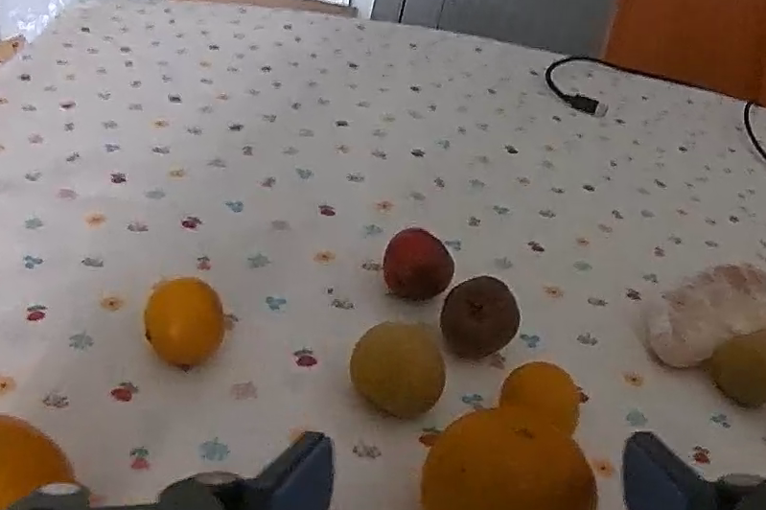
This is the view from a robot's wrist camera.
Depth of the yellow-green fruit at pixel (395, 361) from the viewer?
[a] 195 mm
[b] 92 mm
a
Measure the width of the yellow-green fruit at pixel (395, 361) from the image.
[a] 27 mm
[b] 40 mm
a
